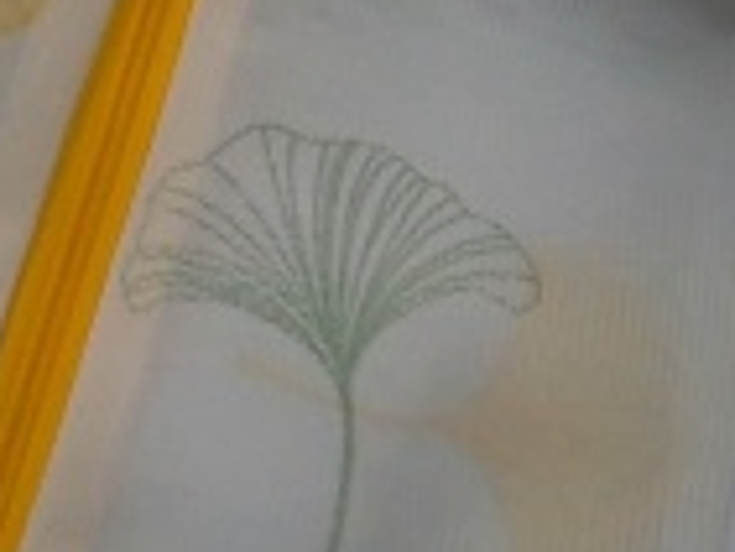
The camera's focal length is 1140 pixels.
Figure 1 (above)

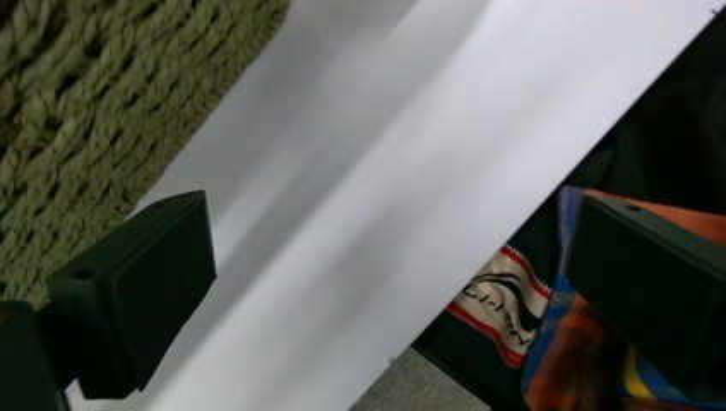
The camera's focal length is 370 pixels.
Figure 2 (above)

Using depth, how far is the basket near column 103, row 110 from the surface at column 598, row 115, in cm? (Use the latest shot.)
roughly 18.4 centimeters
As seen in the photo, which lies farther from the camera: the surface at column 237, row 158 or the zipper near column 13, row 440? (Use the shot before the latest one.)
The surface at column 237, row 158, it's more distant.
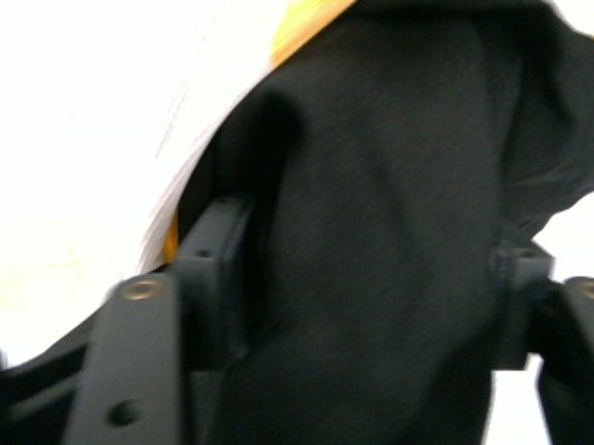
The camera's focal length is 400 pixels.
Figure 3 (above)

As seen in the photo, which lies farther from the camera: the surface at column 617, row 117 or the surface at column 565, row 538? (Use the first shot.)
Looks like the surface at column 617, row 117.
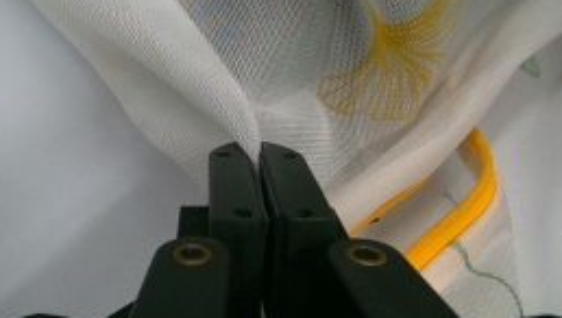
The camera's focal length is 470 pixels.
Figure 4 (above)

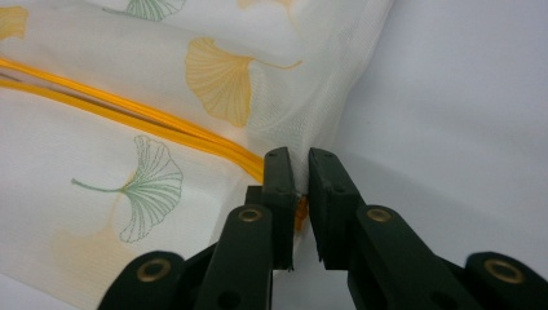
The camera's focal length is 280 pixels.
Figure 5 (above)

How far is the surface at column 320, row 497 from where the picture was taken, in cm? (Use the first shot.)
I'd estimate 15.0 centimeters.
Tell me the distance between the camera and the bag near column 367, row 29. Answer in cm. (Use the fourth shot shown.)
It's about 12.1 centimeters away.
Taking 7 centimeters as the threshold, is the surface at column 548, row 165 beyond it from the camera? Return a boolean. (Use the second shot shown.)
True
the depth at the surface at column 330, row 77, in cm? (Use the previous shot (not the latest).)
Roughly 12.6 centimeters from the viewpoint.
